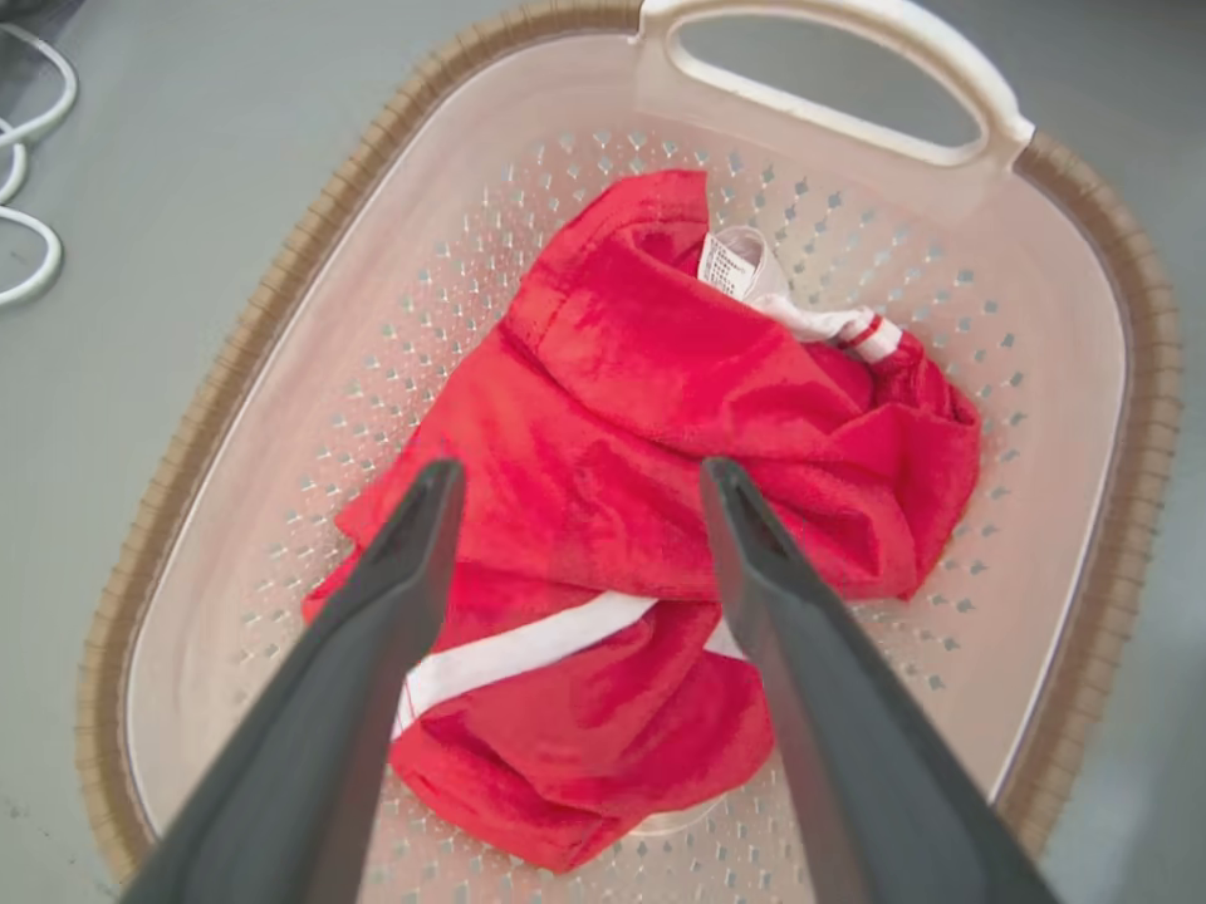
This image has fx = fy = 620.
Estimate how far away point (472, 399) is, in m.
0.24
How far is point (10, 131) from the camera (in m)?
0.38
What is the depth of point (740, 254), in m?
0.25
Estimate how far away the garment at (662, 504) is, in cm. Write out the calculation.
Actual size ≈ 23.0 cm
Endpoints: (429, 805), (810, 315)
Size in the image = sqrt((810 - 429)^2 + (805 - 315)^2) = 621 px
Distance = focal length * actual size / size in the image = 620 * 23.0 / 621 = 23.0 cm
